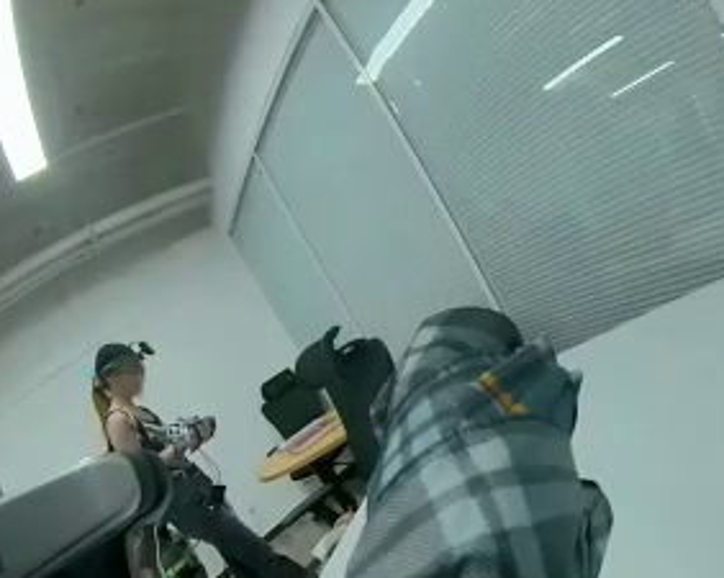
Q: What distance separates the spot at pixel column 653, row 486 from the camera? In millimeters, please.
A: 274 mm
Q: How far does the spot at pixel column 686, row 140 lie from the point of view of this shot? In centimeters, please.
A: 75.3 cm
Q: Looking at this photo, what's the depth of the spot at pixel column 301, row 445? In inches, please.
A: 64.8 in
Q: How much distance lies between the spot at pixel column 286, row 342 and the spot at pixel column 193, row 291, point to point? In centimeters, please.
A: 79.4 cm
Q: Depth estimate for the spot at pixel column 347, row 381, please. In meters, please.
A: 1.151 m
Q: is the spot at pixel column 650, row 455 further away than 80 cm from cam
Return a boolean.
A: False
